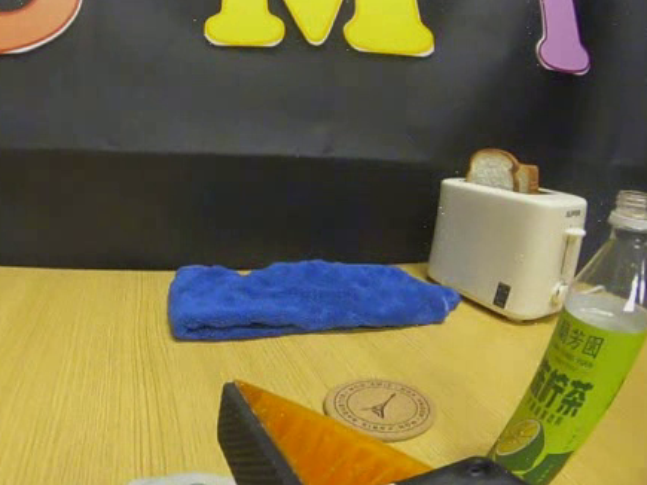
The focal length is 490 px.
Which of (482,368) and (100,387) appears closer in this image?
(100,387)

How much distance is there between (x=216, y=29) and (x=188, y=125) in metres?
0.160

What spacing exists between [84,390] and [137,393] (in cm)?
4.1

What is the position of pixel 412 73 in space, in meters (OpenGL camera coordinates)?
(0.151, 0.262, -0.657)

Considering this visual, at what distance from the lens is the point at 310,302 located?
1.639 ft

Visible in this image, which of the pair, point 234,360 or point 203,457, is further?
point 234,360

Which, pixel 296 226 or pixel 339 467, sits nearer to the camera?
pixel 339 467

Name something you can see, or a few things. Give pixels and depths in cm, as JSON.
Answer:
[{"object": "table", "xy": [37, 357], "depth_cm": 33.6}]

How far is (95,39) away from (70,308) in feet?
1.329

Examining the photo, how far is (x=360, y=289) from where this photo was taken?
0.544 meters

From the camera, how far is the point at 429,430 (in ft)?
1.085

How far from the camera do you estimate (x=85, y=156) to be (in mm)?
543

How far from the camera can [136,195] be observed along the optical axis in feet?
1.894

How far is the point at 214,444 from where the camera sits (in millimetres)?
284

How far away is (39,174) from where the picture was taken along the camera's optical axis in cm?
52.8

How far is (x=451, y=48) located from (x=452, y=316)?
0.428m

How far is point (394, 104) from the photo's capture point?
0.657 metres

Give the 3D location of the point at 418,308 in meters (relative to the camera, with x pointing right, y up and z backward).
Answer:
(0.109, -0.079, -0.515)
